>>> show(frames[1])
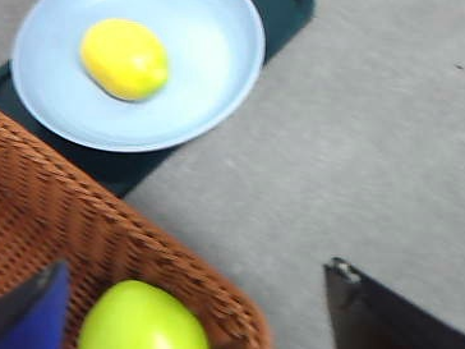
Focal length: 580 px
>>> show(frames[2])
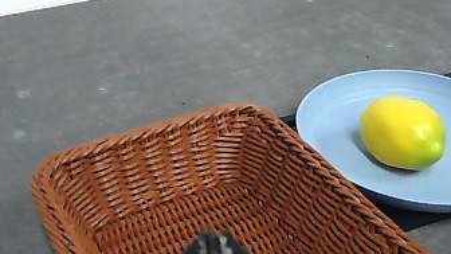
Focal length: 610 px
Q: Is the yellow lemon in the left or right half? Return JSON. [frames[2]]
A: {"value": "right"}
